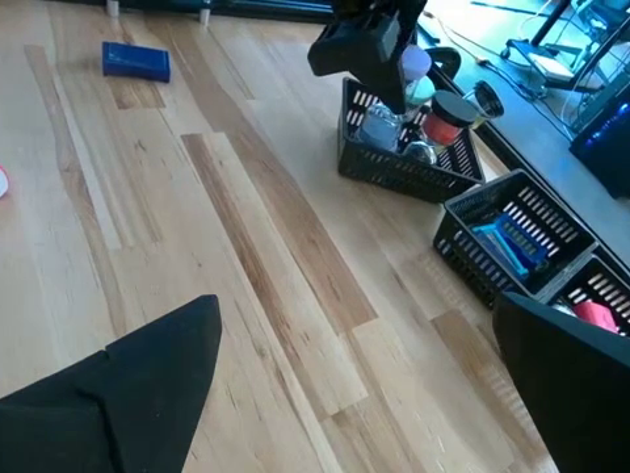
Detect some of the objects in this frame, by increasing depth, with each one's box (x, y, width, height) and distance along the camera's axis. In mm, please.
- purple lid: [402, 45, 30, 38], 354 mm
- red jar: [421, 91, 57, 55], 388 mm
- red object: [421, 113, 42, 33], 405 mm
- blue plastic object: [102, 42, 69, 41], 407 mm
- blue plastic object: [472, 223, 57, 57], 436 mm
- black plastic basket: [339, 79, 145, 123], 445 mm
- blue plastic object: [495, 213, 52, 56], 449 mm
- clear plastic cup: [463, 80, 41, 49], 464 mm
- black plastic basket: [433, 169, 163, 138], 476 mm

